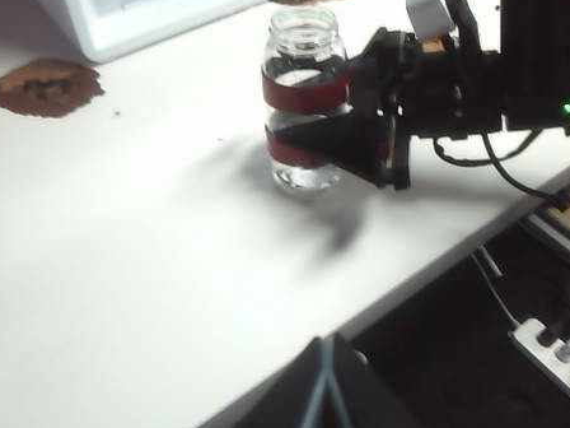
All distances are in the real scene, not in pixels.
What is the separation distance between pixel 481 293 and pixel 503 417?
0.260 meters

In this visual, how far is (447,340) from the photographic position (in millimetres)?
1138

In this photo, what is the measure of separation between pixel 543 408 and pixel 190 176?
0.885 meters

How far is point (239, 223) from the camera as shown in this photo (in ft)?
1.467

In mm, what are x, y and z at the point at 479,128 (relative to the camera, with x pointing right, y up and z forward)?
(128, 57, 373)

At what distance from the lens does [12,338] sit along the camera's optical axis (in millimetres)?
398

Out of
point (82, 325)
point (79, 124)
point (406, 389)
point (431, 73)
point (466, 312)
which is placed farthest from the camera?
point (466, 312)

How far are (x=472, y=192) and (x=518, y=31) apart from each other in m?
0.154

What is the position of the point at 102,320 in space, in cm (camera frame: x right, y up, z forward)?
(-12.3, -7.2, 40.2)

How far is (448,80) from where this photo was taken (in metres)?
0.363

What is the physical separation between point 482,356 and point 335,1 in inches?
30.44

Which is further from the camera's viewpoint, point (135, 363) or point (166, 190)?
point (166, 190)

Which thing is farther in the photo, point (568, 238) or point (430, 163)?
point (568, 238)

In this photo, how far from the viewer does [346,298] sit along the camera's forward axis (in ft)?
1.315

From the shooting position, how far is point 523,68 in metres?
0.346

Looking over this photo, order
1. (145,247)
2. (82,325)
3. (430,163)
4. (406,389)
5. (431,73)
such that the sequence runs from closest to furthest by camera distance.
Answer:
(431,73), (82,325), (145,247), (430,163), (406,389)

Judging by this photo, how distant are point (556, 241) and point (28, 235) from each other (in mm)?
1105

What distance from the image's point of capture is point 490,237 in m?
0.456

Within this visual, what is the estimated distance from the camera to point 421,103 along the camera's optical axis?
37.3cm

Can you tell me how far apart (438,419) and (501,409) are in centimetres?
12.2

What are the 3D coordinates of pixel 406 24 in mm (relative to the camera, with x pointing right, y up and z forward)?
(131, 204, 615)

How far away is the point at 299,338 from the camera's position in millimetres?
385
